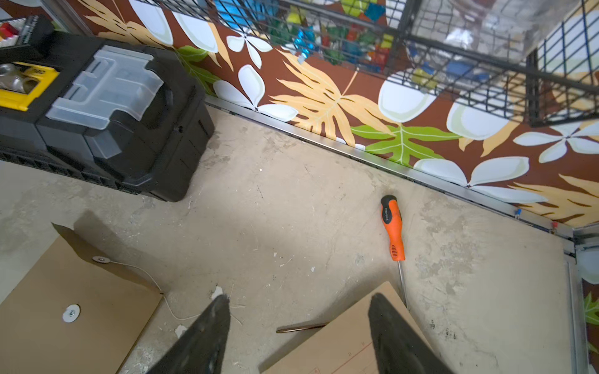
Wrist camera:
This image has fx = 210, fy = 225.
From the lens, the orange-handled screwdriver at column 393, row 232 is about 0.371 meters away.
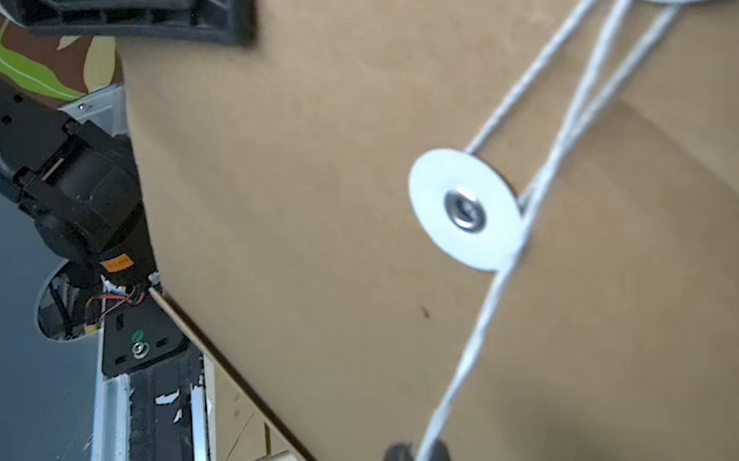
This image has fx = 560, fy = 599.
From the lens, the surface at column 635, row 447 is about 0.101 meters away.
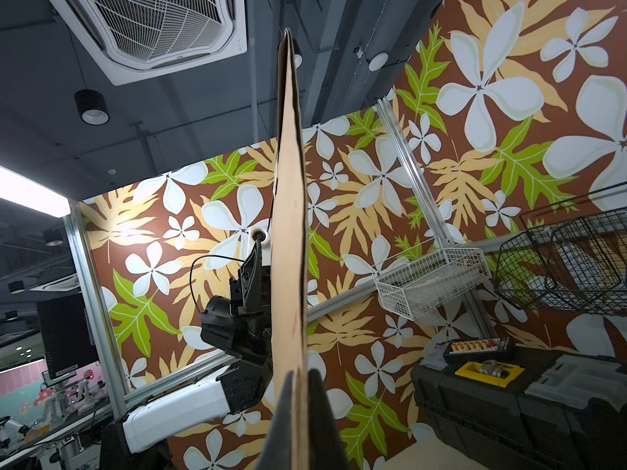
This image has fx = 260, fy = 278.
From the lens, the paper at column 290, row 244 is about 0.109 meters away.
